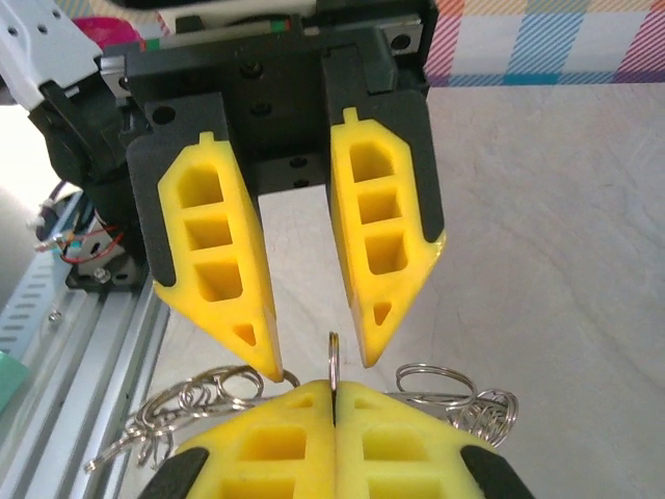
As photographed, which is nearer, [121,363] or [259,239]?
[259,239]

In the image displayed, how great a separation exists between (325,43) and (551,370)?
0.991 ft

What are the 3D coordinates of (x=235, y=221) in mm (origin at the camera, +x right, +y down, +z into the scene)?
(-23, -7, 102)

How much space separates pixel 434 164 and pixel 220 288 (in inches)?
2.58

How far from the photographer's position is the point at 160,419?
28.8cm

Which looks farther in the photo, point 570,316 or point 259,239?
point 570,316

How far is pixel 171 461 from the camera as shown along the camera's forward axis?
0.061 meters

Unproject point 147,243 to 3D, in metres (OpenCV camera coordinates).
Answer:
(-0.045, -0.002, 0.101)

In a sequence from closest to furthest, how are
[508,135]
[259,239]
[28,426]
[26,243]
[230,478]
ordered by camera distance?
[230,478], [259,239], [28,426], [26,243], [508,135]

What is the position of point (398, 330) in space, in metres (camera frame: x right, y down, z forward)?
(0.058, 0.065, 0.336)

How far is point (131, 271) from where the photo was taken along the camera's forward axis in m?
0.371

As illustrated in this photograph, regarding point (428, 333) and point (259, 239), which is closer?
point (259, 239)

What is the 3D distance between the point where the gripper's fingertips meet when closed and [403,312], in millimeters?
29

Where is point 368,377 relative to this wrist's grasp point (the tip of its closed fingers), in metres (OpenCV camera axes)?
(0.029, 0.062, 0.218)

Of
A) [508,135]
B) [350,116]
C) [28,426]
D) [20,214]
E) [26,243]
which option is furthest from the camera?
[508,135]

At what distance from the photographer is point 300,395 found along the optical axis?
83 mm

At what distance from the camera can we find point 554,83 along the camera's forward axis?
2.152 feet

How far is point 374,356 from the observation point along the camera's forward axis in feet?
0.342

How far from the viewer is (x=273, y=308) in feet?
0.404

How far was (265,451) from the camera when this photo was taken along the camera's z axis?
0.239 ft

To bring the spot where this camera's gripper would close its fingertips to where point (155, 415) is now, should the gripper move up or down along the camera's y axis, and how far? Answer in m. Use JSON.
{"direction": "down", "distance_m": 0.082}

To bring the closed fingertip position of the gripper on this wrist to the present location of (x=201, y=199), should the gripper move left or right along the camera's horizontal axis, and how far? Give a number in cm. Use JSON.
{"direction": "left", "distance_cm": 3.5}

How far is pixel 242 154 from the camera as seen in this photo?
0.436 ft

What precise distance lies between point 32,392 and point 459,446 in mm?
353

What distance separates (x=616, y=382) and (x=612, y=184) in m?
0.245

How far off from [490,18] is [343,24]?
1.899 feet

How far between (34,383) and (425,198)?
345mm
